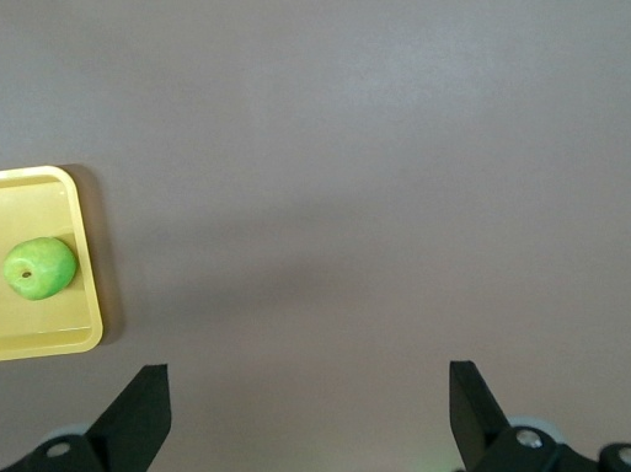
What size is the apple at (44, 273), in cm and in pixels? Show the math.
True size ~ 7.6 cm
Endpoints: (23, 242), (56, 291)
Size in pixels = sqrt((56 - 23)**2 + (291 - 242)**2) = 59 px
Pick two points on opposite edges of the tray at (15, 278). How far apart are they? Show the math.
True size ~ 26.2 cm
Endpoints: (4, 171), (24, 357)
Size in pixels = sqrt((24 - 4)**2 + (357 - 171)**2) = 187 px
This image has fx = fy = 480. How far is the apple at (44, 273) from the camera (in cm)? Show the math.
Distance = focal length * true size / size in pixels = 480 * 7.6 / 59 = 61.8 cm
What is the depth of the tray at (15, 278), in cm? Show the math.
Distance = focal length * true size / size in pixels = 480 * 26.2 / 187 = 67.3 cm
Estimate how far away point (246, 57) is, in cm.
62.8
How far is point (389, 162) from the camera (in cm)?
64.5
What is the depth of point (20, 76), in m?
0.637
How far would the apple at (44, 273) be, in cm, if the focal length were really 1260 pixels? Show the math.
Distance = focal length * true size / size in pixels = 1260 * 7.6 / 59 = 162.3 cm
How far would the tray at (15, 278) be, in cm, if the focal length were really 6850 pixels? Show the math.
Distance = focal length * true size / size in pixels = 6850 * 26.2 / 187 = 959.7 cm
